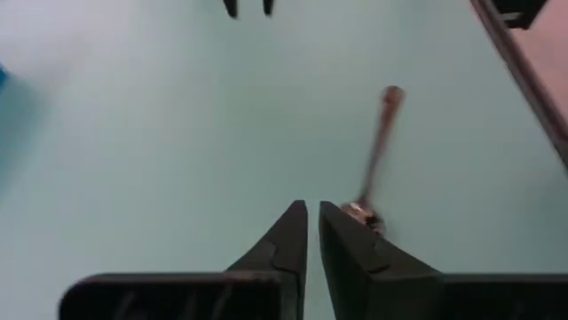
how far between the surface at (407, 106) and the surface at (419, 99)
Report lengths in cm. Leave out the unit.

1.4

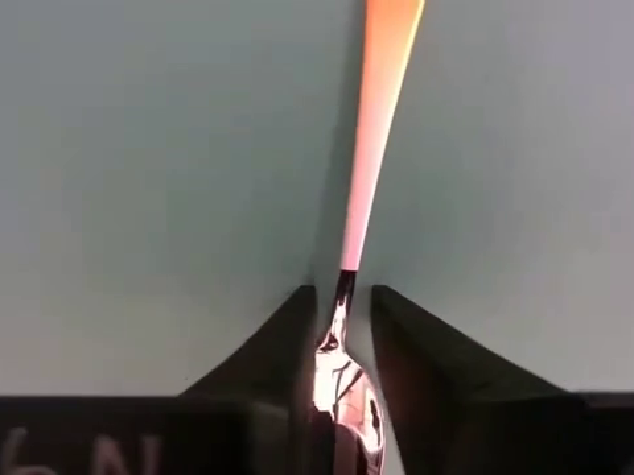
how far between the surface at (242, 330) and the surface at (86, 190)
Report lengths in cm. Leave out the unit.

4.6

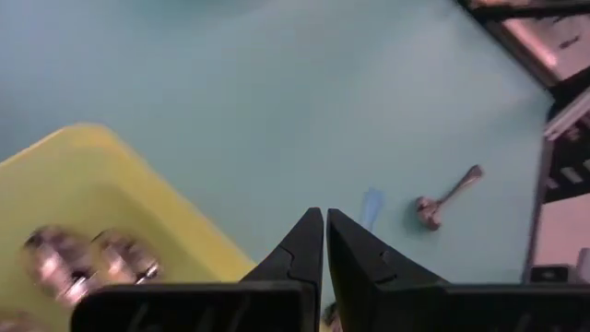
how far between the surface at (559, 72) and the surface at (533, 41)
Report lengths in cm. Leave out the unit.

8.2

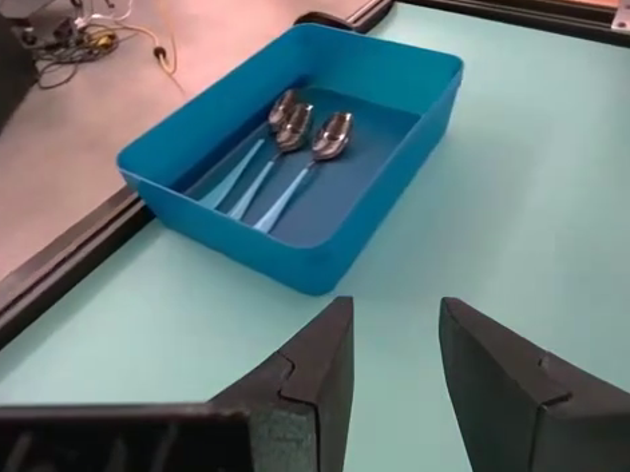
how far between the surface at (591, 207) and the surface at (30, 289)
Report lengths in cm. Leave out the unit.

43.1

